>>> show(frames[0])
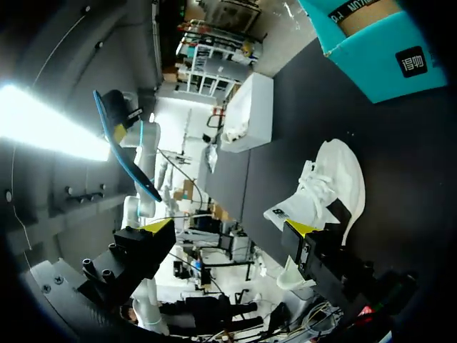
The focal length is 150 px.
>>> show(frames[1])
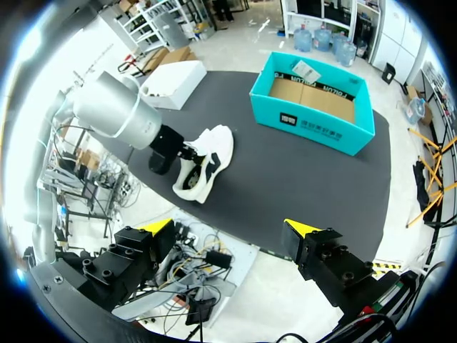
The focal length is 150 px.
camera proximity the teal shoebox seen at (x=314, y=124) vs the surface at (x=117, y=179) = The teal shoebox seen at (x=314, y=124)
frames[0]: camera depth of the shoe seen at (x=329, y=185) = 21 centimetres
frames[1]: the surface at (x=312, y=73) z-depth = 46 centimetres
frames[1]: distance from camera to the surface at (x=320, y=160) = 45 centimetres
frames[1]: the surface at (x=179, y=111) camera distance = 69 centimetres
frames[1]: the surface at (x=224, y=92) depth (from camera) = 65 centimetres
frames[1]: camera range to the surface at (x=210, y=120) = 61 centimetres
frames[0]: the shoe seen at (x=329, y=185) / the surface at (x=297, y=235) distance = 17 centimetres
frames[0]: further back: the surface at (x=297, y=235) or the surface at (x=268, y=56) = The surface at (x=268, y=56)
